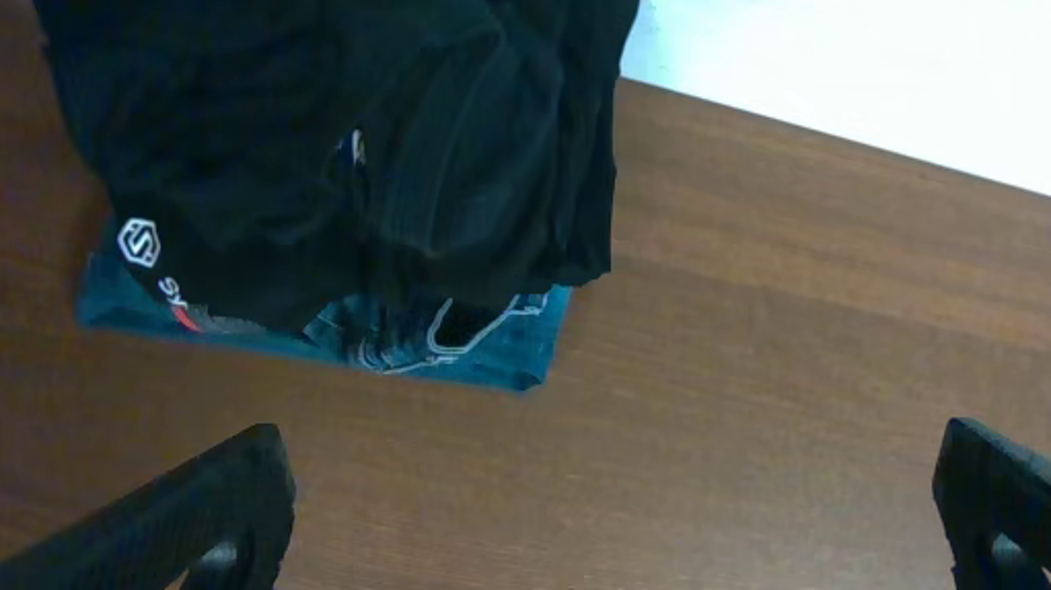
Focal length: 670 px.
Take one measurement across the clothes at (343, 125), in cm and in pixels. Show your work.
Physical size ≈ 28.0 cm
Edge pixels: (56, 92), (612, 157)
Size in pixels = √((612 − 56)² + (157 − 92)²) = 560 px
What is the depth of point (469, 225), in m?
0.317
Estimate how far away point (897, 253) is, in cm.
55.9
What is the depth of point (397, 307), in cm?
32.7
